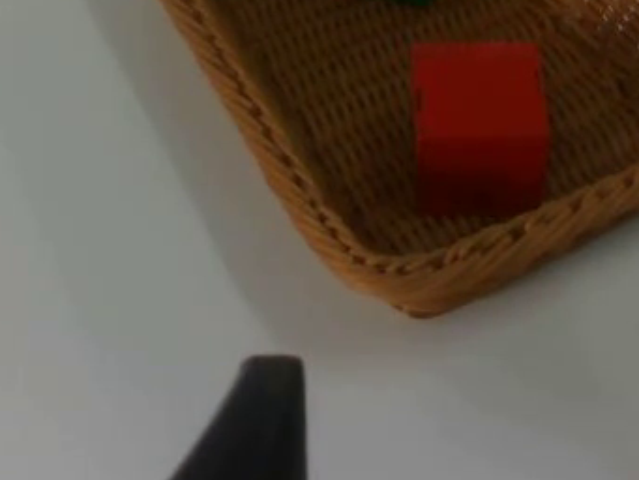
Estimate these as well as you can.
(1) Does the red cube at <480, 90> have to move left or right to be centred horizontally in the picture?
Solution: left
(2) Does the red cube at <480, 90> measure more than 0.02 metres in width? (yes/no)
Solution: Yes
